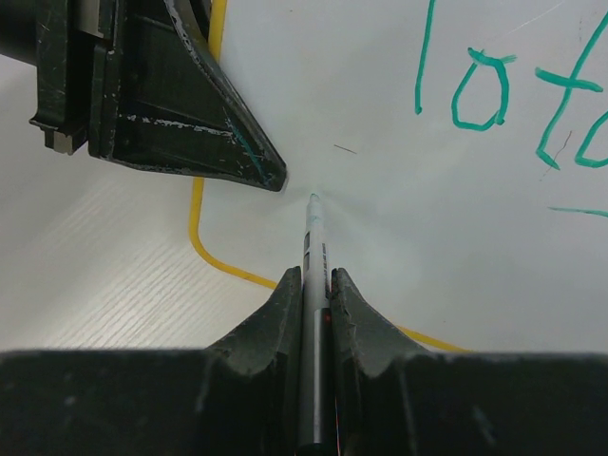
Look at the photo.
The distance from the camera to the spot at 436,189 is 19.7 cm.
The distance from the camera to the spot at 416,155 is 18.9 cm.
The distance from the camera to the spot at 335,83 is 17.9 cm.
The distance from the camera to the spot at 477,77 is 16.3 cm.
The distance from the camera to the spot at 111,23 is 14.8 cm.
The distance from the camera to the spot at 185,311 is 26.8 cm.
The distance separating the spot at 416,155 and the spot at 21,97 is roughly 27.5 cm.
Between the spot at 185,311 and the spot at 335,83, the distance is 17.3 cm.
